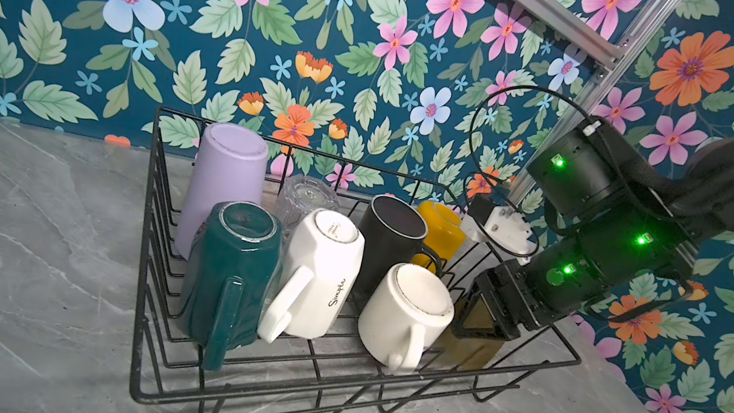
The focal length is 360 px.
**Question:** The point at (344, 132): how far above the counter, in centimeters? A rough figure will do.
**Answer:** The point at (344, 132) is 9cm above the counter.

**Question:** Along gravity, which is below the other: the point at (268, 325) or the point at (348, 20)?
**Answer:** The one that's lower is the point at (268, 325).

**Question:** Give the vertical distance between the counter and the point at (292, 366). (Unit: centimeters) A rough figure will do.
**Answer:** The point at (292, 366) is 0cm above the counter.

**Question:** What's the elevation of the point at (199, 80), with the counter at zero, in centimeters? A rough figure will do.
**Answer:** The point at (199, 80) is 10cm above the counter.

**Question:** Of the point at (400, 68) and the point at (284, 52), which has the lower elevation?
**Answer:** Of the point at (400, 68) and the point at (284, 52), the point at (284, 52) is lower.

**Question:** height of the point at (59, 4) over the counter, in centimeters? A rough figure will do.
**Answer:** Relative to the counter, the height of the point at (59, 4) is 14cm.

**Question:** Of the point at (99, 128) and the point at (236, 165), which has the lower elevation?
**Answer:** Of the point at (99, 128) and the point at (236, 165), the point at (99, 128) is lower.

